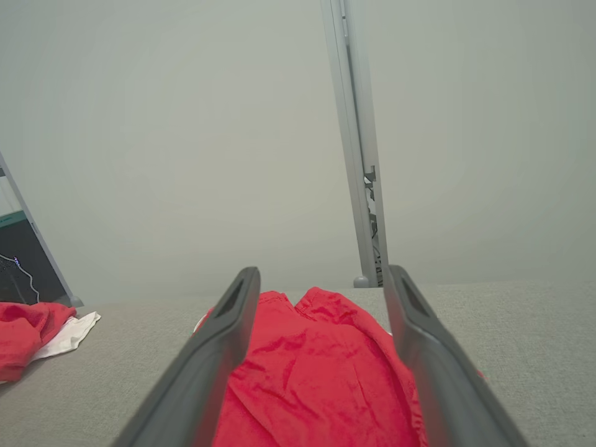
Which one is closer to the lens, point 376,403 or the red cloth @ 311,373, in this image? Tell me briefly.
Point 376,403 is the nearer one.
What depth would a depth sensor at the camera report for point 27,21? Tell me briefly.
Its depth is about 74.0 cm.
Has point 415,188 got more than 200 cm of space between it and the camera?
No
